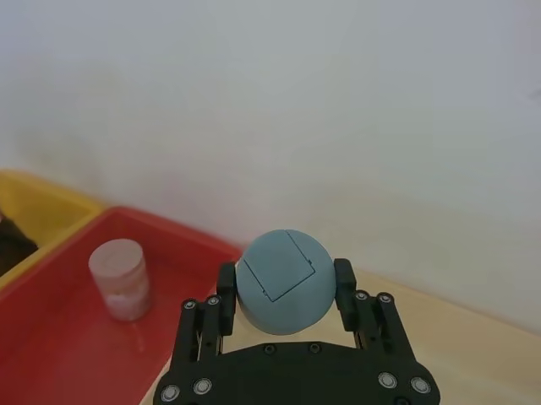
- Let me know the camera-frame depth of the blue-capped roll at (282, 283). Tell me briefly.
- Approximately 16.2 centimetres.
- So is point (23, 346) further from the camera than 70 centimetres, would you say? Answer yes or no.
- no
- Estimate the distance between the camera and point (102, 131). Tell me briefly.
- Its depth is about 36.2 centimetres.
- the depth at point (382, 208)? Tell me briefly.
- I'd say 30.2 centimetres.
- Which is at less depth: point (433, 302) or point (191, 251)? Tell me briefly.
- Pretty sure it's point (433, 302).
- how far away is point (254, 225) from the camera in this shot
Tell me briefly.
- The depth is 36.8 centimetres.
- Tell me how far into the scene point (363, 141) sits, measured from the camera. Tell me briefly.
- Depth: 27.1 centimetres.
